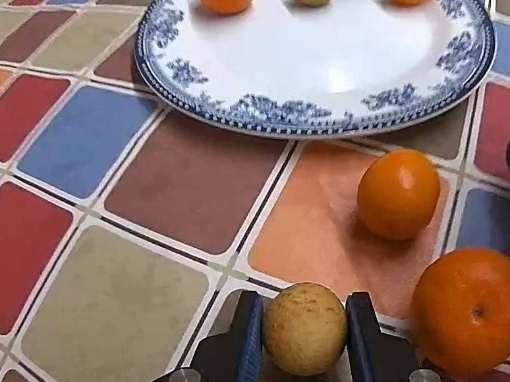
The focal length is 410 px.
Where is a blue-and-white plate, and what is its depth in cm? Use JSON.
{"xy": [315, 113], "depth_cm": 17.8}
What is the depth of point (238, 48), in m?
0.219
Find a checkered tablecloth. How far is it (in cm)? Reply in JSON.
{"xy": [151, 301], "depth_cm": 14.7}
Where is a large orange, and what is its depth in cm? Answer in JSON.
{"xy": [472, 311], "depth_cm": 10.9}
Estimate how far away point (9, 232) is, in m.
0.164
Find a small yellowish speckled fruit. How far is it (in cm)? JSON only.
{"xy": [306, 328], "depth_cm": 10.4}
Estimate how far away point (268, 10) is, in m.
0.240
